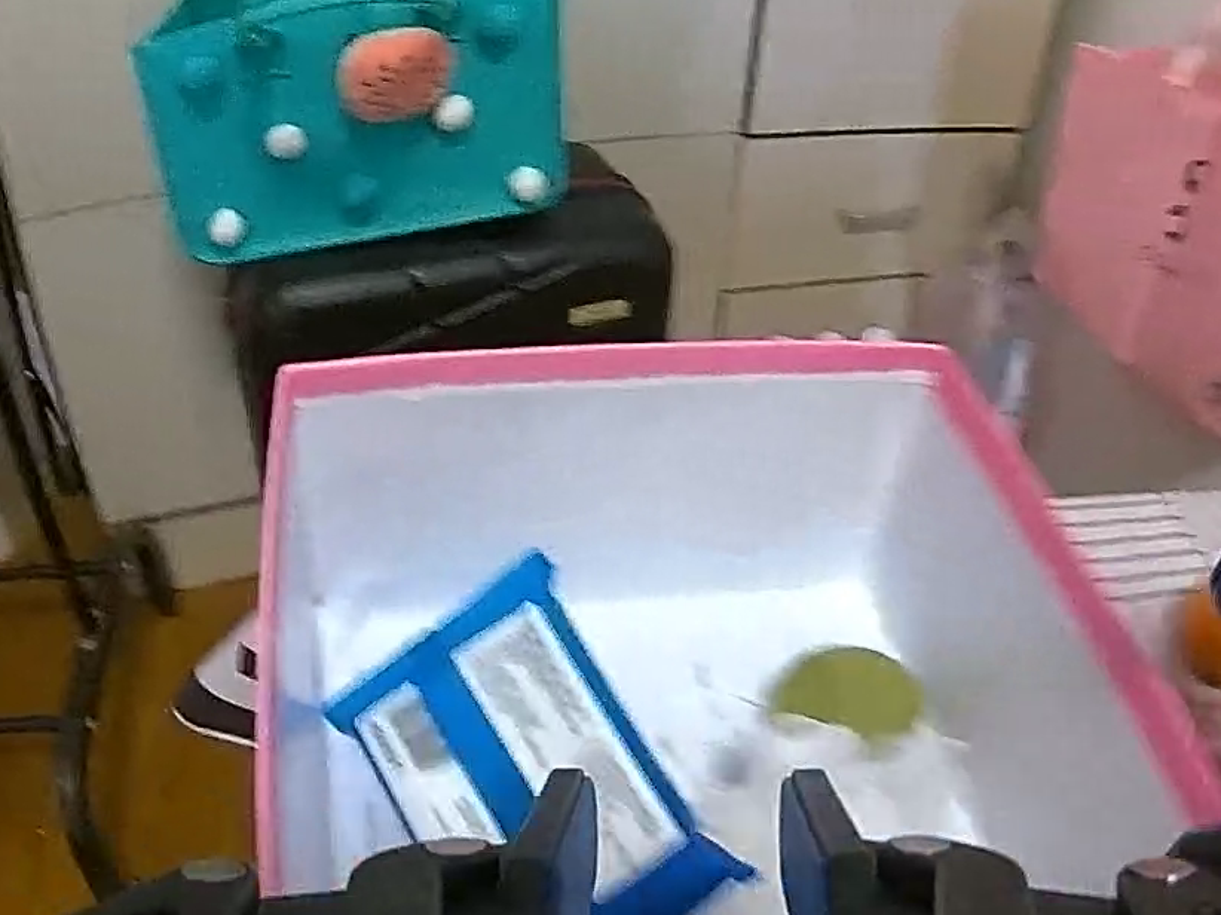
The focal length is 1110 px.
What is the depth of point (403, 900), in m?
0.096
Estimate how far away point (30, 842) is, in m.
0.953
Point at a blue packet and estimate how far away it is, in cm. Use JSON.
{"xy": [516, 721], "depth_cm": 31.2}
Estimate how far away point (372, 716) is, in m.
0.321
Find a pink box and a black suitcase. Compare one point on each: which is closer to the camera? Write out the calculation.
Pink box: pixel (1050, 571), depth ≈ 29.1 cm
Black suitcase: pixel (456, 288), depth ≈ 80.8 cm
Compare the depths: 29.1 < 80.8
Closer to the camera: pink box
